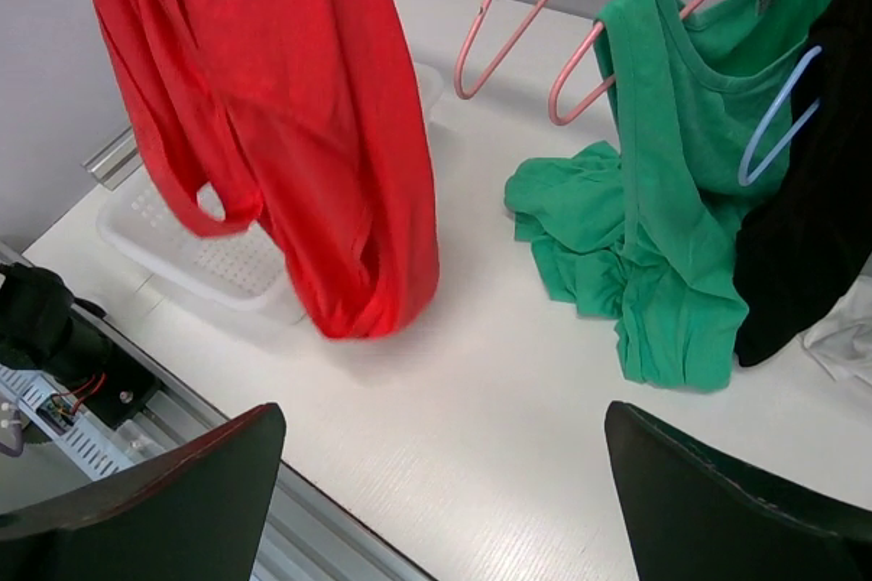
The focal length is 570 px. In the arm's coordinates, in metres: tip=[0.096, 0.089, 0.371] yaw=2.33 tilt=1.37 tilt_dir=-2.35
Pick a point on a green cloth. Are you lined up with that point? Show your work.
Green cloth: pixel (629, 233)
Spot straight below the gripper: (518, 574)
Error right in the picture: about 0.111 m
Error up in the picture: about 0.241 m
Picture right, in the arm's axes = (cos(yaw), sin(yaw)) = (cos(2.33), sin(2.33)) = (-0.688, 0.725)
Picture up, in the arm's axes = (-sin(yaw), cos(yaw)) = (-0.725, -0.688)
Move = error right * picture right + error up * picture up = 0.111 * (-0.688, 0.725) + 0.241 * (-0.725, -0.688) = (-0.251, -0.085) m
Target = tip + move = (0.096, 0.089) + (-0.251, -0.085) = (-0.155, 0.004) m
Length of the move = sqrt((-0.251)^2 + (-0.085)^2) = 0.265 m
Lined up (within 0.02 m)? 0.265 >= 0.02, so no
